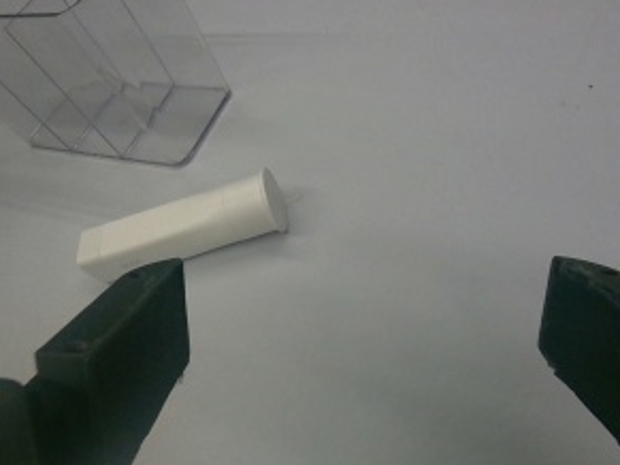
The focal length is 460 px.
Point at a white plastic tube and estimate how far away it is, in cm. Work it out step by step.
Pixel: (235, 212)
Opposite edges: (172, 204), (189, 256)
Size in the image = sqrt((189 - 172)^2 + (256 - 204)^2) = 55 px
Physical size ≈ 2.3 cm
Distance from the camera = focal length * physical size / size in the image = 460 * 2.3 / 55 = 19.2 cm
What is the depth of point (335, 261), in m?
0.183
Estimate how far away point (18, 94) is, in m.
0.227
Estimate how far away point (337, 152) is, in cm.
21.3
